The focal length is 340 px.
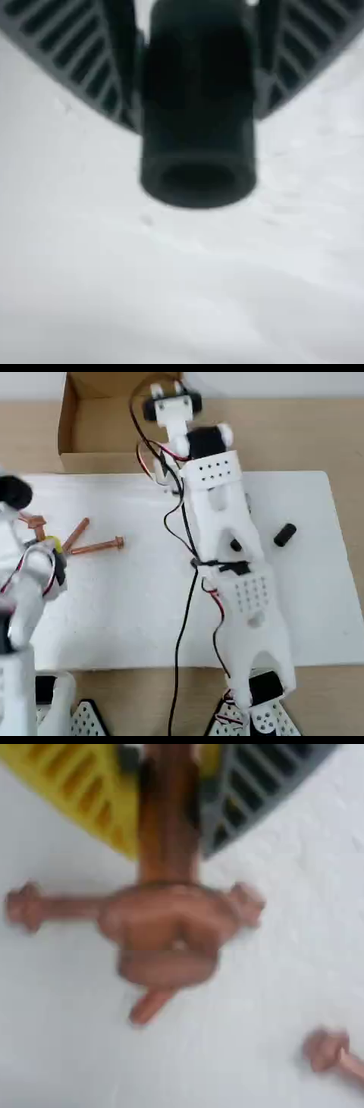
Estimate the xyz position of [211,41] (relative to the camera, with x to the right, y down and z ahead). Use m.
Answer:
(0.006, -0.031, 0.076)

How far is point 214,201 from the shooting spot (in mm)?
86

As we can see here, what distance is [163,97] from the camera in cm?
7.5

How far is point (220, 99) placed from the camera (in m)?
0.074

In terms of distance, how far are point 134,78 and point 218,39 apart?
0.84 inches

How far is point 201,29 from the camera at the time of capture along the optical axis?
7.6 cm

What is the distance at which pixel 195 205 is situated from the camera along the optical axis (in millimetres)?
86

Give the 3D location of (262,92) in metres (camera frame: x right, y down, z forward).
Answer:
(0.019, -0.021, 0.080)

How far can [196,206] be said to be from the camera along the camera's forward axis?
0.087m

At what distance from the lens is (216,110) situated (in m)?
0.073

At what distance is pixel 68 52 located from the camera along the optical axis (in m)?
0.065

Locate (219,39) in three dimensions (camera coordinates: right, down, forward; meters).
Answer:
(0.008, -0.032, 0.077)

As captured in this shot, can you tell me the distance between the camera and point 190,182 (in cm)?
8.5
